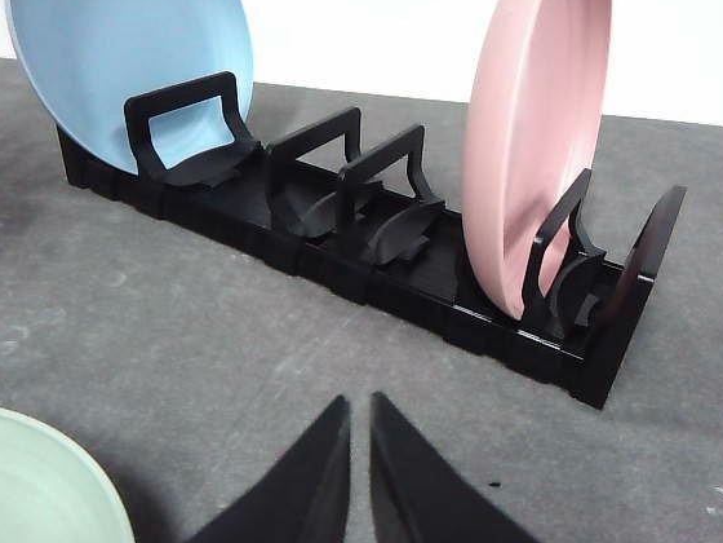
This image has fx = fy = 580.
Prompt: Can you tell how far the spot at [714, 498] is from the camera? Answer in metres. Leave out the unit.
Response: 0.253

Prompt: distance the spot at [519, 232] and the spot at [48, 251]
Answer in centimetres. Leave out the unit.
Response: 29.2

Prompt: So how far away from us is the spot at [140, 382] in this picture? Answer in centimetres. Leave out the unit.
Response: 28.1

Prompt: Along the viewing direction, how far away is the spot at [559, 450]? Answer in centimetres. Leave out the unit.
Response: 26.8

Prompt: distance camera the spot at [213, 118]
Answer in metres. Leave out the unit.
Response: 0.467

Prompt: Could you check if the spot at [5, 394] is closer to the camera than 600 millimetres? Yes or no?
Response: Yes

